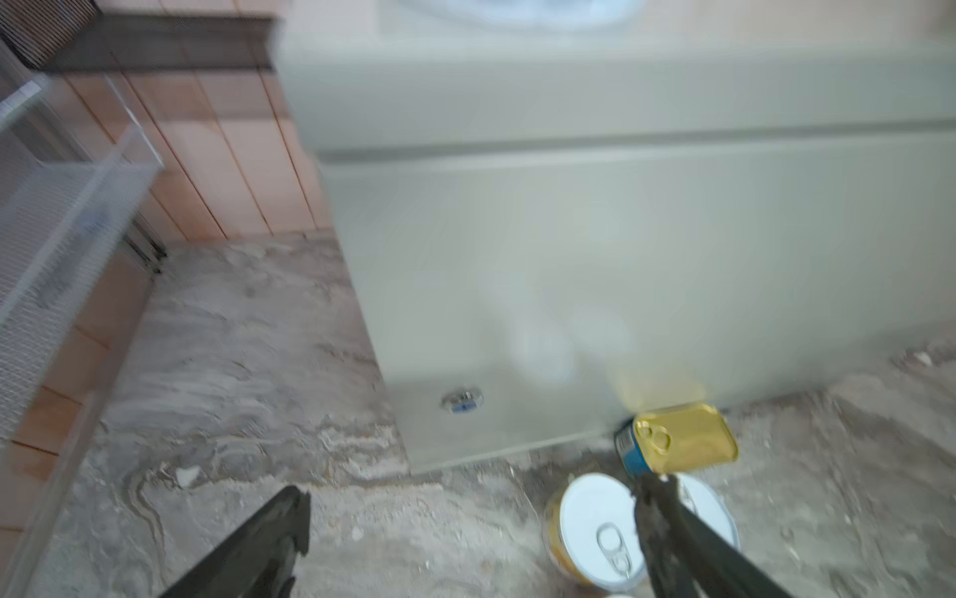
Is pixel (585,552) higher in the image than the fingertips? No.
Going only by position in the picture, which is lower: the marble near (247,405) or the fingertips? The fingertips.
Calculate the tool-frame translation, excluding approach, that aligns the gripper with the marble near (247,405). Left: 241mm, down: 169mm.
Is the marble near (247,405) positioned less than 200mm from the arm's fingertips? No.
